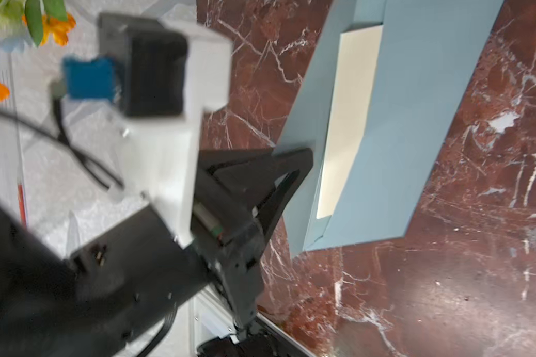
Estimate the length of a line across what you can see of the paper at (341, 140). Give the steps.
True span: about 12.7 cm
Edge pixels: (328, 216), (362, 29)
Apparent span = sqrt((362 - 328)^2 + (216 - 29)^2) = 190 px
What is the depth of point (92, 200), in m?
0.69
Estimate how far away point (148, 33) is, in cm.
12.4
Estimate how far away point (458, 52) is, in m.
0.24
